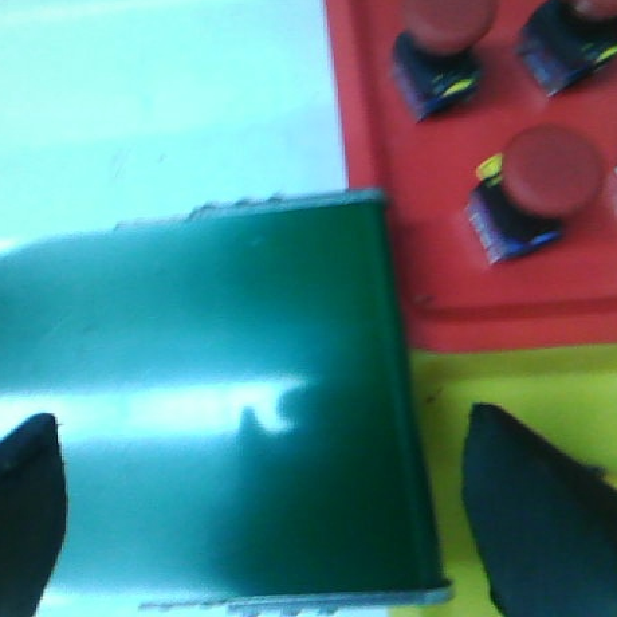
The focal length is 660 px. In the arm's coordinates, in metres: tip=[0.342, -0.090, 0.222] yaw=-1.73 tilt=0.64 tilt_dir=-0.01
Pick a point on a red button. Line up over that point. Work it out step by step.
Red button: pixel (451, 7)
Going straight down, the gripper lands at: (316, 461)
Gap right in the image: about 0.062 m
Gap up in the image: about 0.177 m
Image right, in the arm's axes = (cos(yaw), sin(yaw)) = (cos(-1.73), sin(-1.73)) = (-0.159, -0.987)
Image up, in the arm's axes = (-sin(yaw), cos(yaw)) = (0.987, -0.159)
Move = gap right * image right + gap up * image up = 0.062 * (-0.159, -0.987) + 0.177 * (0.987, -0.159) = (0.165, -0.089) m
Target = tip + move = (0.342, -0.090) + (0.165, -0.089) = (0.507, -0.179) m
Distance to move = sqrt(0.165^2 + (-0.089)^2) = 0.187 m
Lined up before moving (within 0.02 m)? 0.187 >= 0.02, so no
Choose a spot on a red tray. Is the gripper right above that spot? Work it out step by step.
Red tray: pixel (616, 282)
Going straight down, the gripper lands at: (316, 461)
Gap right in the image: about 0.139 m
Gap up in the image: about 0.079 m
Image right, in the arm's axes = (cos(yaw), sin(yaw)) = (cos(-1.73), sin(-1.73)) = (-0.159, -0.987)
Image up, in the arm's axes = (-sin(yaw), cos(yaw)) = (0.987, -0.159)
Move = gap right * image right + gap up * image up = 0.139 * (-0.159, -0.987) + 0.079 * (0.987, -0.159) = (0.056, -0.150) m
Target = tip + move = (0.342, -0.090) + (0.056, -0.150) = (0.398, -0.240) m
Distance to move = sqrt(0.056^2 + (-0.150)^2) = 0.160 m
Lined up (within 0.02 m)? 0.160 >= 0.02, so no
